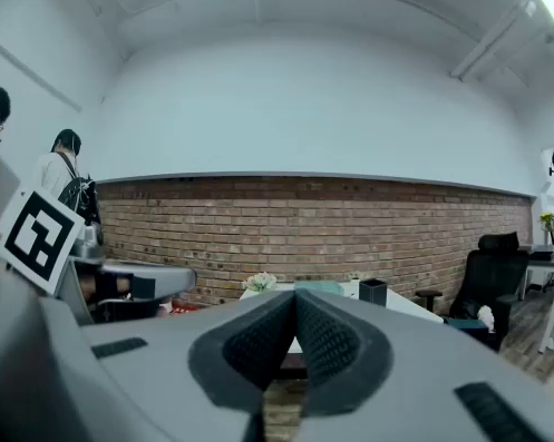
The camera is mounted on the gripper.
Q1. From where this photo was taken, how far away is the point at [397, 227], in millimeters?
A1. Estimated at 1003 mm.

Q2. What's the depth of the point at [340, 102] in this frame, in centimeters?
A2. Looks like 93.3 cm.

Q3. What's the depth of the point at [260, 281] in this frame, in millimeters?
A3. I'd say 898 mm.

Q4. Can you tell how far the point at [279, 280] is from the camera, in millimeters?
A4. I'd say 1037 mm.

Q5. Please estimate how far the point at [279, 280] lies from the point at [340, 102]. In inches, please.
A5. Around 49.2 in.

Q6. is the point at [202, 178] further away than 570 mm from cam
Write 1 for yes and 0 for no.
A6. 1

